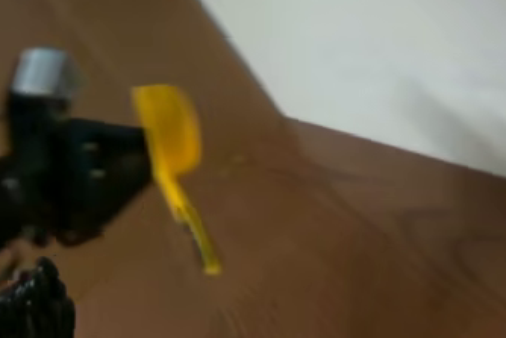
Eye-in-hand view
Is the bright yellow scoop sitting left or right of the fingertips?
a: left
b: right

a

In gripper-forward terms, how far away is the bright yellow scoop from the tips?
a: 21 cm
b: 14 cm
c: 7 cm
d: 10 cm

a

